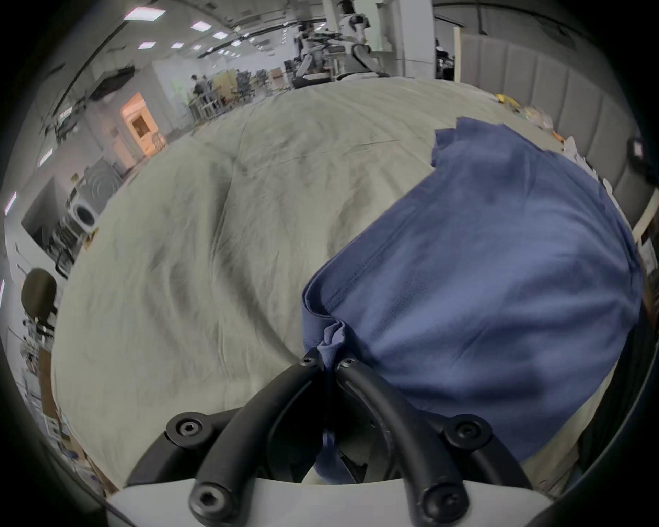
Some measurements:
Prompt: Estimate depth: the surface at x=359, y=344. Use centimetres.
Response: The depth is 9.4 centimetres.

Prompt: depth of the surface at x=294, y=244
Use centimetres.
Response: 12.8 centimetres from the camera.

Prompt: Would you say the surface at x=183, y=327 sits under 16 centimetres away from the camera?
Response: Yes.

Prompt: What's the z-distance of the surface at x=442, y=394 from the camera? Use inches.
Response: Approximately 2.9 inches.

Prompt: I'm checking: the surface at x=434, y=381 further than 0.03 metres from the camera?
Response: Yes.

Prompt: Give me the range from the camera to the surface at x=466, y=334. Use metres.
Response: It's about 0.079 metres away.

